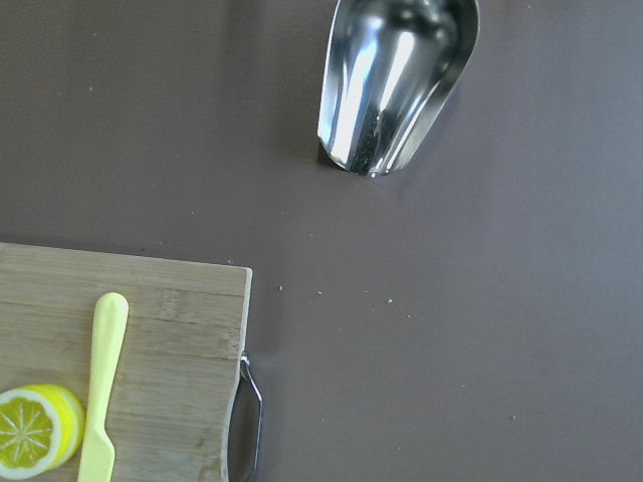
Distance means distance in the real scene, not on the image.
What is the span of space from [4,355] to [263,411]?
18.6 centimetres

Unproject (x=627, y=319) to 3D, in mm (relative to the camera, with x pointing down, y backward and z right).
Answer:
(58, -334, 220)

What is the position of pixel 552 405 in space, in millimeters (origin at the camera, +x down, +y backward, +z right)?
(119, -332, 164)

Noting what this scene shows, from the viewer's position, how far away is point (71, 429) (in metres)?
0.309

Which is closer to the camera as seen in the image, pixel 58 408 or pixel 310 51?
pixel 58 408

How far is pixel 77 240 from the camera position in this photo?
345mm

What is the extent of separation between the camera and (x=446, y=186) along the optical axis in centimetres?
34.2

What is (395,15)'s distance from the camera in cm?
32.5

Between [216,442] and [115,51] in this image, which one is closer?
[216,442]

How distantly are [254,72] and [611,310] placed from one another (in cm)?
31.5

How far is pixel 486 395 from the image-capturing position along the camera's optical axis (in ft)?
1.094

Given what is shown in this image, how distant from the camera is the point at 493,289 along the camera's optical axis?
33.7 centimetres

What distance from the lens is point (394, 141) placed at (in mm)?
325

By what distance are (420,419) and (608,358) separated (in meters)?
0.142

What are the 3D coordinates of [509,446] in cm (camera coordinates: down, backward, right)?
(14.8, -33.1, 13.3)

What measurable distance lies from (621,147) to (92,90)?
39.6 centimetres

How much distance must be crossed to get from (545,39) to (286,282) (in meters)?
0.264

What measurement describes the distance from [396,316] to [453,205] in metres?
0.092

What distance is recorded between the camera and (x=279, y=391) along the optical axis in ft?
1.102

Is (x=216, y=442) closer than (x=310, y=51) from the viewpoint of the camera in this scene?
Yes

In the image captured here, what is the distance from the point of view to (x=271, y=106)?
0.348 metres
